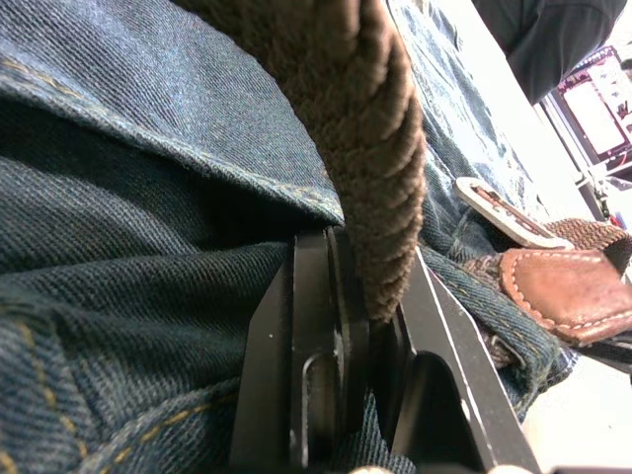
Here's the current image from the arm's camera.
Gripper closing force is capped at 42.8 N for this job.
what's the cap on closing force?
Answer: 42.8 N
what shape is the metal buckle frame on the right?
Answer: Flat, elongated loop
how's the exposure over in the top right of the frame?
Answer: Very bright, washed out
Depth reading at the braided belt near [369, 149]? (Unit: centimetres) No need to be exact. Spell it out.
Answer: Five centimetres.
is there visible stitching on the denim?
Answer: Yes, yellowish stitching
